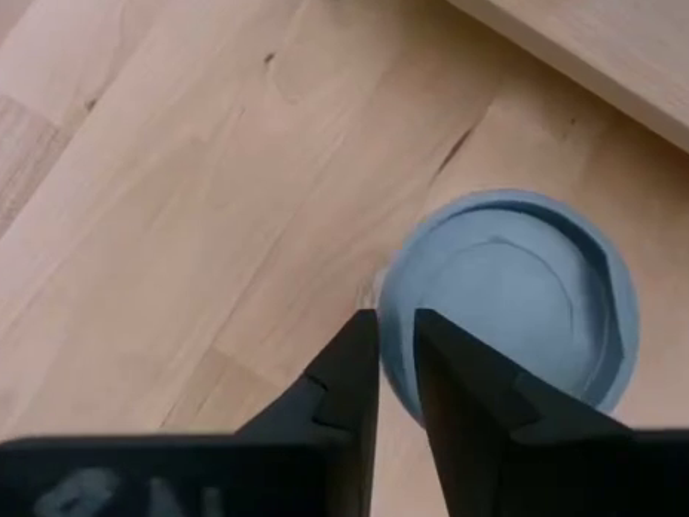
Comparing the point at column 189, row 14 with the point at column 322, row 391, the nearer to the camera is the point at column 322, row 391.
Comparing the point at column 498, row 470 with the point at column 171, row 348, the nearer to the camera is the point at column 498, row 470.
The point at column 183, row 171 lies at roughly 20cm from the camera.
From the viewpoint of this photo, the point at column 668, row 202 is 20cm away.
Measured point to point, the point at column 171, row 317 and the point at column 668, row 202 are 21cm apart.
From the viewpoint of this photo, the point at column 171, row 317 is 19cm away.
